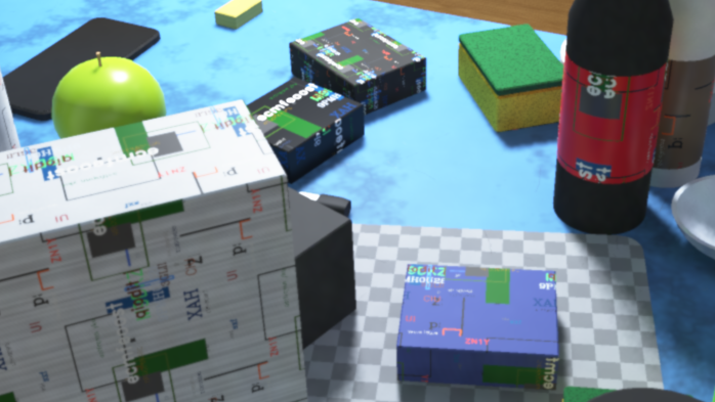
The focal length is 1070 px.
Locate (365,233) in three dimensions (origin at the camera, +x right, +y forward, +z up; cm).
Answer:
(0.5, 68.8, -2.1)

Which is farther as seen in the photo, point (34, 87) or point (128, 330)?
point (34, 87)

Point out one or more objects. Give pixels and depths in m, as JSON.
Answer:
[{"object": "bottle", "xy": [688, 59], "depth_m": 0.660}, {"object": "box", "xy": [306, 125], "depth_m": 0.747}, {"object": "phone", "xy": [67, 53], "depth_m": 0.887}]

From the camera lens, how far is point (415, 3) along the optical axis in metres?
2.905

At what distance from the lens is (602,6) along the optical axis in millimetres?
597

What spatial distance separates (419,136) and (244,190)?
39.5cm

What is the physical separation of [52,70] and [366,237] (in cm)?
33.6

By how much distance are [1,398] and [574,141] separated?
1.235 feet

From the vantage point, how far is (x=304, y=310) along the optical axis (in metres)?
0.589

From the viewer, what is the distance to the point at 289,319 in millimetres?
440

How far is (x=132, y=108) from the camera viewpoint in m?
0.723

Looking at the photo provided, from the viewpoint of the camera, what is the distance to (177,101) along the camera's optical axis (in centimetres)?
83.3

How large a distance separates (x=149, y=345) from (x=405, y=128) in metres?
0.401

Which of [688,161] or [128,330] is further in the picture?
[688,161]

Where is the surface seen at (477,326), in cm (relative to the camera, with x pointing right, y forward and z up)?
(6.4, 57.6, -6.7)

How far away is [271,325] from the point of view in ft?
1.440

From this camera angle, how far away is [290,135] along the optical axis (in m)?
0.737
